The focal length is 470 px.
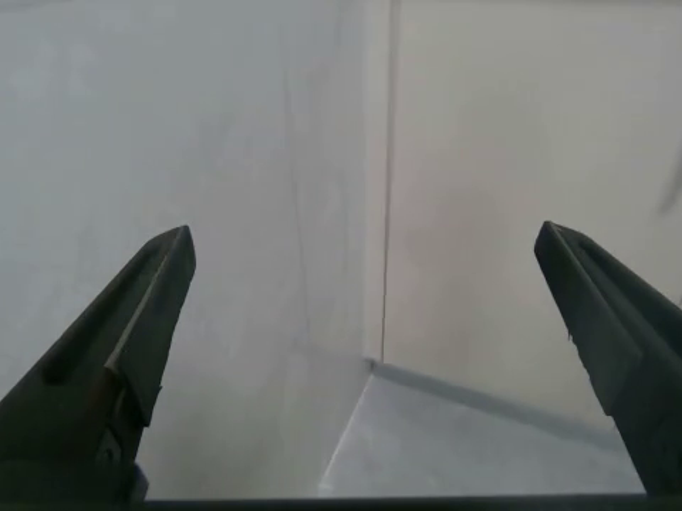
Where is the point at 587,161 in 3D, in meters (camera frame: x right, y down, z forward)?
(0.289, -0.111, 0.550)

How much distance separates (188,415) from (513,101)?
1.591 feet

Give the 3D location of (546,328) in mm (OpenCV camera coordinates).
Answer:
(307, 110, 698)

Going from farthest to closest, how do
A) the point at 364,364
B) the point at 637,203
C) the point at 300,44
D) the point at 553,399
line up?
the point at 364,364 > the point at 553,399 > the point at 637,203 > the point at 300,44

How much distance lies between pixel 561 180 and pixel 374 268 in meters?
0.309

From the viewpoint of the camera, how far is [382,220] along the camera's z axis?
0.706 metres

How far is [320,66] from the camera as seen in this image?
517 mm

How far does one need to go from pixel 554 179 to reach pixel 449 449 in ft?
1.754

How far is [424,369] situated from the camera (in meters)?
0.840

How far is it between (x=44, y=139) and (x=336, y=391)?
2.115ft

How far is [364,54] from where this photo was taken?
59.1 cm

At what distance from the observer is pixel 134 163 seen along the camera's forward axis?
285mm

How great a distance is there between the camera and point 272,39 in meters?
0.432

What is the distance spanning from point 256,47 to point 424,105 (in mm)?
255

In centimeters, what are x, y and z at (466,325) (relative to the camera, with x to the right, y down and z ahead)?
(20.1, 11.4, 75.1)

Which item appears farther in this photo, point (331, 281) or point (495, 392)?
point (495, 392)

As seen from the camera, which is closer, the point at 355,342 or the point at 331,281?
the point at 331,281

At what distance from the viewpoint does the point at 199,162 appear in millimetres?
348

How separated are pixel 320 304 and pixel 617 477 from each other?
0.627 metres

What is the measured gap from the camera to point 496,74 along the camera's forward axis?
0.537 meters

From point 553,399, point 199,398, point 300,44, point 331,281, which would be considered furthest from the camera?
point 553,399

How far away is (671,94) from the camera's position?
48.4cm

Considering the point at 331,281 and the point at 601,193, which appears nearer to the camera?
the point at 601,193
